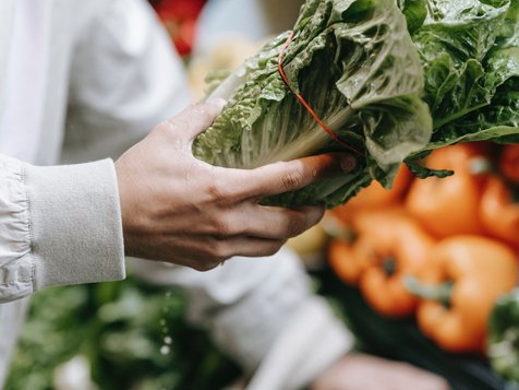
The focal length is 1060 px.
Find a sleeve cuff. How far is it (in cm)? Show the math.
Location: (75, 223)
Opposite edges: (69, 166), (81, 282)
Size in the image = sqrt((81 - 69)^2 + (282 - 166)^2) = 117 px
Real size: about 8.5 cm
Depth = focal length * real size / size in the image = 1060 * 8.5 / 117 = 77.0 cm
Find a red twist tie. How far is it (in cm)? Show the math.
Location: (306, 104)
Opposite edges: (279, 52), (359, 155)
Size in the image = sqrt((359 - 279)^2 + (155 - 52)^2) = 130 px
Real size: about 10.1 cm
Depth = focal length * real size / size in the image = 1060 * 10.1 / 130 = 82.4 cm
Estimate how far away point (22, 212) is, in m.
0.760
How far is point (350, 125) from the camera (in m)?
0.793
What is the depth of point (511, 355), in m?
1.153
